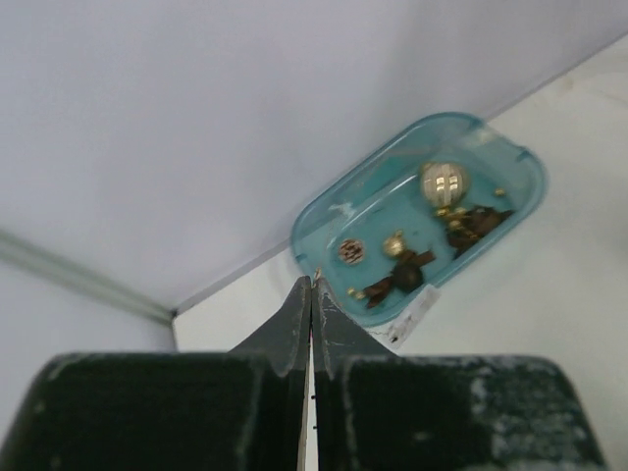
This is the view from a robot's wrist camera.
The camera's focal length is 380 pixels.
point (352, 127) range from camera (mm) ... 612
point (159, 265) range from camera (mm) ... 683
point (340, 331) range from camera (mm) ... 91
